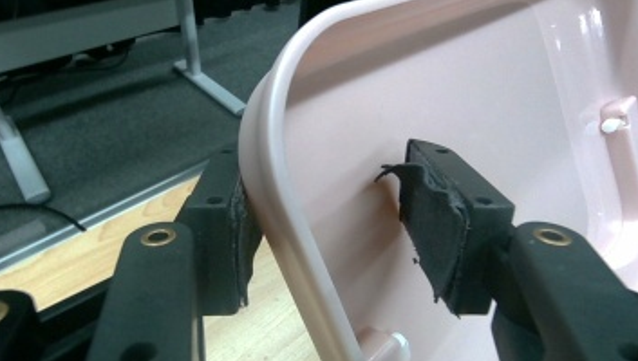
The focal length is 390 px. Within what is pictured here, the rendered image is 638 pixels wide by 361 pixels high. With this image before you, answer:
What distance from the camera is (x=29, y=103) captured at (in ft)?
5.007

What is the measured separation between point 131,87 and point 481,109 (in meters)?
1.772

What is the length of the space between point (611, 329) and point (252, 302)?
26.7 cm

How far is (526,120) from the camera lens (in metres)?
0.198

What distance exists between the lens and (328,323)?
87 mm

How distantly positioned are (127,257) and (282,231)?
1.24 inches

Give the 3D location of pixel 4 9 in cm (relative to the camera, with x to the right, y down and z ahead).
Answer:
(-115.0, -62.5, 138.4)

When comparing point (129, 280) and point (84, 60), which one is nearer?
point (129, 280)

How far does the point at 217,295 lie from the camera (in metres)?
0.084

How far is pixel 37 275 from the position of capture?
0.965ft

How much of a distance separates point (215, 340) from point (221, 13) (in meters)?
2.325

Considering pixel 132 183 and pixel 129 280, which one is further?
pixel 132 183

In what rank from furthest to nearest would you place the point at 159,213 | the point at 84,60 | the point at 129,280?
the point at 84,60
the point at 159,213
the point at 129,280

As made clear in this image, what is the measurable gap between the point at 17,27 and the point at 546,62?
5.015 ft

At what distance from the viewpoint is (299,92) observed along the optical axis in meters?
0.114

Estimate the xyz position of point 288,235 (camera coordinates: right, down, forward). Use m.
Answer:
(-0.007, 0.012, 0.085)

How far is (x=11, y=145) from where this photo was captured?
1284mm

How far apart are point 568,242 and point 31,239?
52.58 inches

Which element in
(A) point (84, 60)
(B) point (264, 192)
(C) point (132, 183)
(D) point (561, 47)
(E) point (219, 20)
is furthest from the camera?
(E) point (219, 20)

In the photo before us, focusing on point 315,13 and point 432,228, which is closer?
point 432,228

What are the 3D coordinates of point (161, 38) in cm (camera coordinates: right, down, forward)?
(-82.3, -74.1, 201.8)

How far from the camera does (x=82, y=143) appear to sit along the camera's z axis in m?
1.386

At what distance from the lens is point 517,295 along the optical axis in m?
0.075
